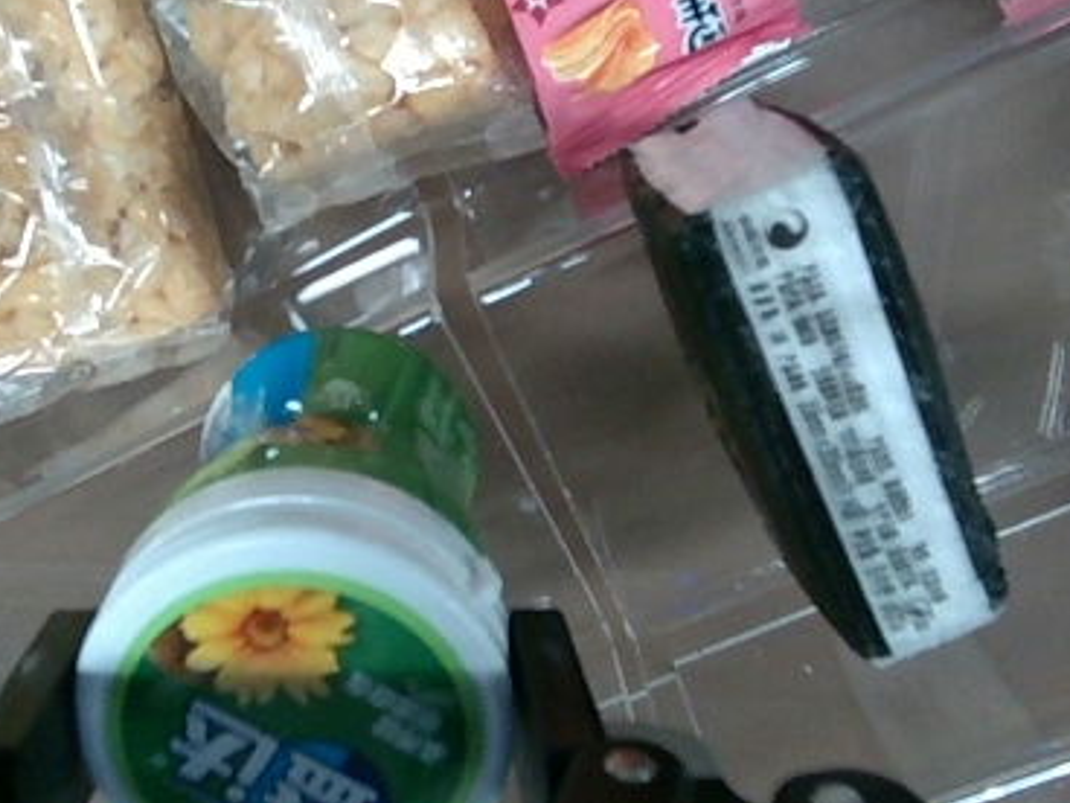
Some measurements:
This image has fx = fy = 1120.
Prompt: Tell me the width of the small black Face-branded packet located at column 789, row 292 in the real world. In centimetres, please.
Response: 3.2 centimetres

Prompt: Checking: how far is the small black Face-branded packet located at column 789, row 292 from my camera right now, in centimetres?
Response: 14.9 centimetres

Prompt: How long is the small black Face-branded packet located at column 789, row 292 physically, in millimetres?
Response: 88 millimetres

